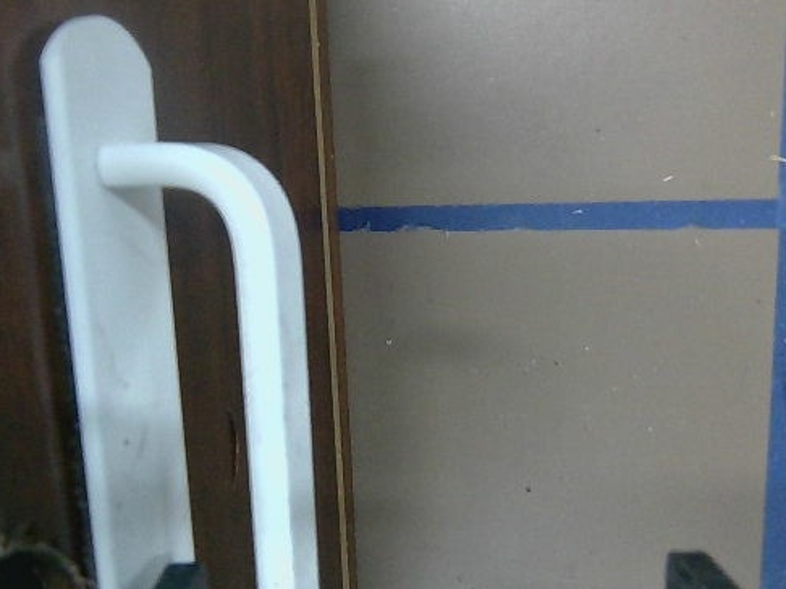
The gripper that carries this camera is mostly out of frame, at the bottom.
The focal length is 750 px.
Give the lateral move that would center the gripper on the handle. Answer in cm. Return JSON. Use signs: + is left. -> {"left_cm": 5.7}
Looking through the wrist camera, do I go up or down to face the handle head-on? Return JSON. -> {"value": "up"}
